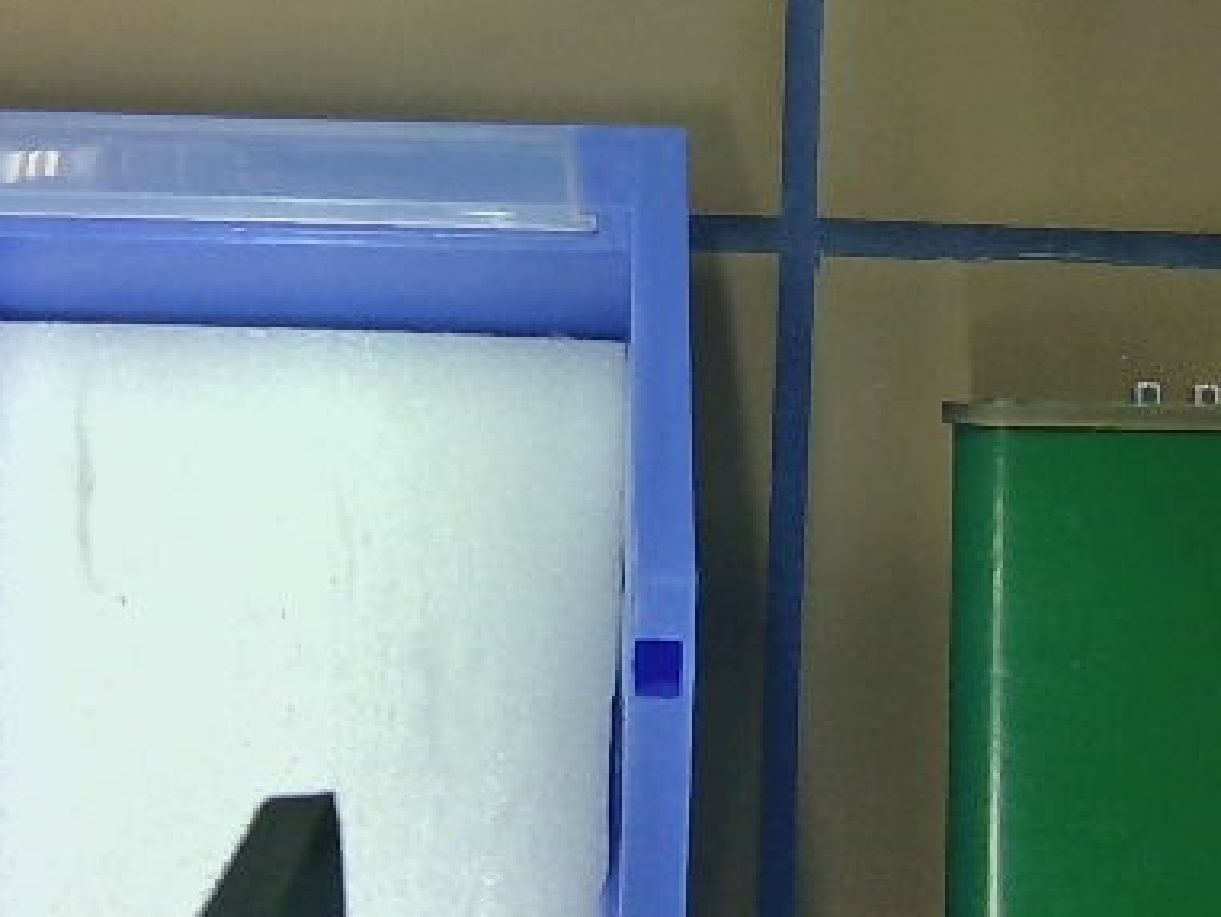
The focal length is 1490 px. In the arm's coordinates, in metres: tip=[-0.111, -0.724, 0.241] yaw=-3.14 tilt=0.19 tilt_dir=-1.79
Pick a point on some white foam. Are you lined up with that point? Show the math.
White foam: pixel (245, 565)
Going straight down, the gripper lands at: (687, 565)
Error right in the picture ≈ -0.111 m
Error up in the picture ≈ 0.005 m
Picture right, in the arm's axes = (cos(yaw), sin(yaw)) = (cos(-3.14), sin(-3.14)) = (-1.000, -0.002)
Picture up, in the arm's axes = (-sin(yaw), cos(yaw)) = (0.002, -1.000)
Move = error right · picture right + error up · picture up = -0.111 · (-1.000, -0.002) + 0.005 · (0.002, -1.000) = (0.111, -0.005) m
Goal = tip + move = (-0.111, -0.724) + (0.111, -0.005) = (0.000, -0.729) m
Length of the move = √(0.111² + (-0.005)²) = 0.111 m
Lined up (within 0.02 m)? 0.111 ≥ 0.02, so no
